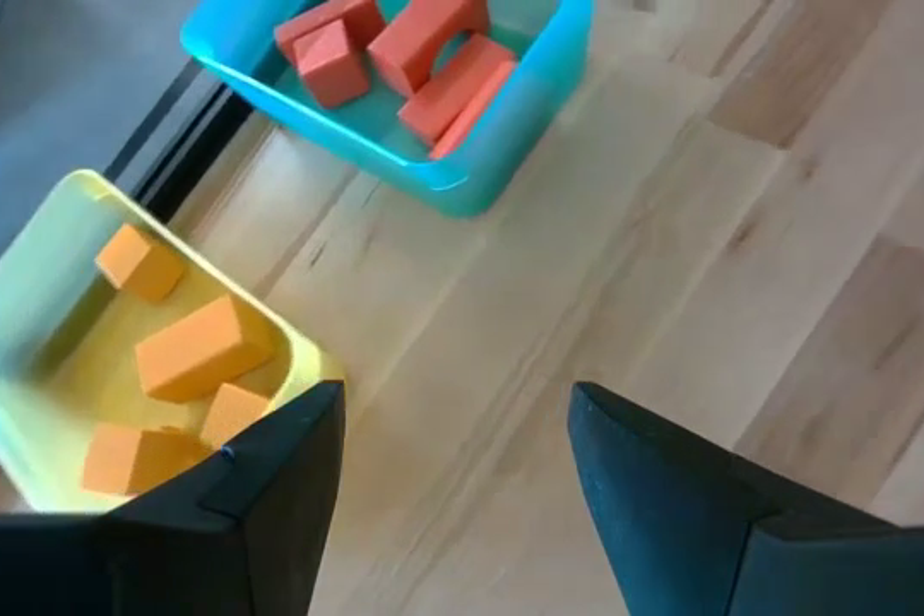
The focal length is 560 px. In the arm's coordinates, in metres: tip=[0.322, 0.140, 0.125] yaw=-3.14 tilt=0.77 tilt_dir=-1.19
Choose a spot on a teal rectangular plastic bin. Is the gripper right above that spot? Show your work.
Teal rectangular plastic bin: pixel (536, 88)
Going straight down, the gripper lands at: (551, 465)
Error right in the picture ≈ 0.012 m, after correcting for the viewing angle (in raw pixels, the point is left of the landing spot)
Error up in the picture ≈ 0.153 m
Picture right, in the arm's axes = (cos(yaw), sin(yaw)) = (cos(-3.14), sin(-3.14)) = (-1.000, -0.002)
Picture up, in the arm's axes = (-sin(yaw), cos(yaw)) = (0.002, -1.000)
Move = error right · picture right + error up · picture up = 0.012 · (-1.000, -0.002) + 0.153 · (0.002, -1.000) = (-0.012, -0.153) m
Target = tip + move = (0.322, 0.140) + (-0.012, -0.153) = (0.310, -0.013) m
Length of the move = √((-0.012)² + (-0.153)²) = 0.153 m
Lined up (within 0.02 m)? 0.153 ≥ 0.02, so no
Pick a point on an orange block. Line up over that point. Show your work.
Orange block: pixel (141, 266)
Going straight down, the gripper lands at: (551, 465)
Error right in the picture ≈ -0.205 m
Error up in the picture ≈ 0.107 m
Picture right, in the arm's axes = (cos(yaw), sin(yaw)) = (cos(-3.14), sin(-3.14)) = (-1.000, -0.002)
Picture up, in the arm's axes = (-sin(yaw), cos(yaw)) = (0.002, -1.000)
Move = error right · picture right + error up · picture up = -0.205 · (-1.000, -0.002) + 0.107 · (0.002, -1.000) = (0.205, -0.107) m
Target = tip + move = (0.322, 0.140) + (0.205, -0.107) = (0.527, 0.033) m
Length of the move = √(0.205² + (-0.107)²) = 0.231 m
Already lined up (within 0.02 m)? 0.231 ≥ 0.02, so no
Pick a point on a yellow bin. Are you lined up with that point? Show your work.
Yellow bin: pixel (38, 375)
Going straight down, the gripper lands at: (551, 465)
Error right in the picture ≈ -0.289 m
Error up in the picture ≈ 0.057 m
Picture right, in the arm's axes = (cos(yaw), sin(yaw)) = (cos(-3.14), sin(-3.14)) = (-1.000, -0.002)
Picture up, in the arm's axes = (-sin(yaw), cos(yaw)) = (0.002, -1.000)
Move = error right · picture right + error up · picture up = -0.289 · (-1.000, -0.002) + 0.057 · (0.002, -1.000) = (0.289, -0.056) m
Target = tip + move = (0.322, 0.140) + (0.289, -0.056) = (0.611, 0.084) m
Length of the move = √(0.289² + (-0.056)²) = 0.294 m
Lined up (within 0.02 m)? 0.294 ≥ 0.02, so no
